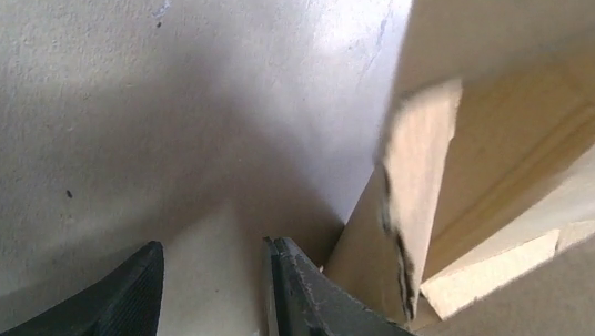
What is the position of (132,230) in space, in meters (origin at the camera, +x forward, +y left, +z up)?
(0.137, 0.049, -0.018)

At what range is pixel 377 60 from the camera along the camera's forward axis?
257mm

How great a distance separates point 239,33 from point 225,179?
1.99 inches

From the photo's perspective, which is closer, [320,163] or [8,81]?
[8,81]

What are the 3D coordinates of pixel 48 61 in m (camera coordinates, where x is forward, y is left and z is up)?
(0.101, 0.056, 0.024)

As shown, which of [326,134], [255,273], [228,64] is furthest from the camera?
[326,134]

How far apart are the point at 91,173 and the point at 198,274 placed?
0.066 metres

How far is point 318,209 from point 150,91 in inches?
5.11

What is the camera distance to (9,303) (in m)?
0.107

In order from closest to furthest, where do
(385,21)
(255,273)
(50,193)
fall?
1. (50,193)
2. (255,273)
3. (385,21)

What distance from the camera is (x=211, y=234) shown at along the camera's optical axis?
0.170m

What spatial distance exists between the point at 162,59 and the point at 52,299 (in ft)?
0.233

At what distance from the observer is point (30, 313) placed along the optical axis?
4.47 inches

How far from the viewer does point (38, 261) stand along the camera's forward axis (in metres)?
0.111

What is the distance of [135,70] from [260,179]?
7.8cm

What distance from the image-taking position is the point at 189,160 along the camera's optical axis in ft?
0.494

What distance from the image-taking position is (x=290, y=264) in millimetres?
123

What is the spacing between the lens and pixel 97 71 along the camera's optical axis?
11.3 cm

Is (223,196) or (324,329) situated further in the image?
(223,196)

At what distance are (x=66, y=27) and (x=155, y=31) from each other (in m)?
0.027

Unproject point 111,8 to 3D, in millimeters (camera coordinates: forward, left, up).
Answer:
(112, 46, 39)

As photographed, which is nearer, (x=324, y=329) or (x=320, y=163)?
(x=324, y=329)

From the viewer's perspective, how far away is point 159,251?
0.133 m
